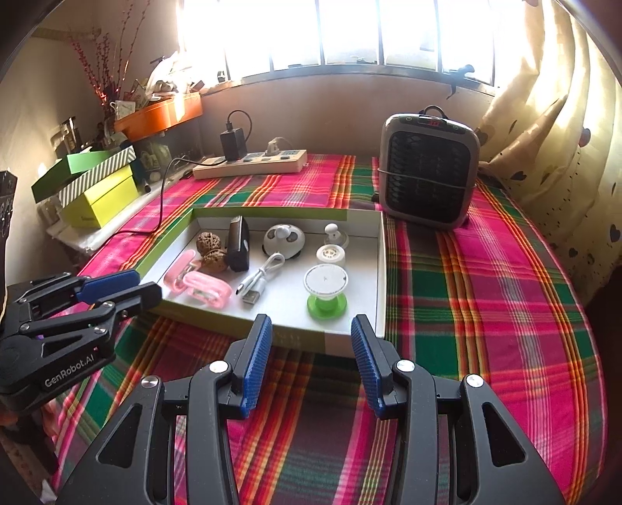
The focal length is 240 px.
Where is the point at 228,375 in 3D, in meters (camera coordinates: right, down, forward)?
(-0.028, 0.040, 0.073)

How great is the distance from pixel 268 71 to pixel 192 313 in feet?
2.01

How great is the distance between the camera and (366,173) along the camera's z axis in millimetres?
411

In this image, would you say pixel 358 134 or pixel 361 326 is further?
pixel 358 134

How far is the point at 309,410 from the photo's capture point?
0.448 ft

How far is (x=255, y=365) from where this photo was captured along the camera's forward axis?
8.2 centimetres

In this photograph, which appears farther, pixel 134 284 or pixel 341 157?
pixel 341 157

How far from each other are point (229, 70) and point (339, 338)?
72.2 cm

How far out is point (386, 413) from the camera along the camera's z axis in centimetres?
6.4

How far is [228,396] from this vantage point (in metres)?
0.07

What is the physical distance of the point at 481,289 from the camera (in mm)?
194

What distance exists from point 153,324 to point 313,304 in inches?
6.30

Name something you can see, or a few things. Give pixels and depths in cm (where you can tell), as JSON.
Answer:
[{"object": "grey fan heater", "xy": [428, 171], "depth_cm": 22.4}, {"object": "pink case", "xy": [179, 274], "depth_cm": 21.3}, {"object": "shallow box", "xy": [364, 272], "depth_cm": 22.3}, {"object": "pink holder", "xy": [206, 291], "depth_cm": 19.1}, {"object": "USB cable", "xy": [259, 282]}, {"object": "green-footed spool", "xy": [327, 291], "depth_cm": 17.0}]

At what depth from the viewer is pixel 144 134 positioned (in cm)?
44.7

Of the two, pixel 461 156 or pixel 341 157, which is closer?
pixel 461 156

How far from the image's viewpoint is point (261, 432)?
12.5cm

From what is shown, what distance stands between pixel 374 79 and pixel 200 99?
47.4 centimetres

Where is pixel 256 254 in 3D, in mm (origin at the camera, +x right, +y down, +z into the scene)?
(-57, -6, 255)
